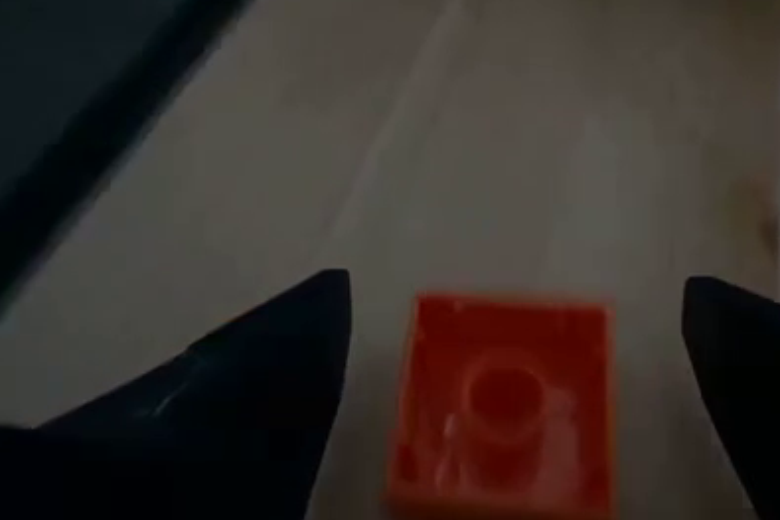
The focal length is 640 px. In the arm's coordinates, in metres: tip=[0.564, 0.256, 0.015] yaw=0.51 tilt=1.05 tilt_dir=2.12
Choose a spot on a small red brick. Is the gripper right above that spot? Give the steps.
Small red brick: pixel (500, 408)
Spot straight below the gripper: (524, 340)
Gap right in the picture ≈ -0.005 m
Gap up in the picture ≈ -0.020 m
Picture right, in the arm's axes = (cos(yaw), sin(yaw)) = (cos(0.51), sin(0.51)) = (0.873, 0.488)
Picture up, in the arm's axes = (-sin(yaw), cos(yaw)) = (-0.488, 0.873)
Move = gap right × picture right + gap up × picture up = -0.005 × (0.873, 0.488) + (-0.020) × (-0.488, 0.873) = (0.005, -0.020) m
New position = tip + move = (0.564, 0.256) + (0.005, -0.020) = (0.569, 0.236) m
Length of the move = √(0.005² + (-0.020)²) = 0.021 m
Lined up (within 0.02 m)? 0.021 ≥ 0.02, so no
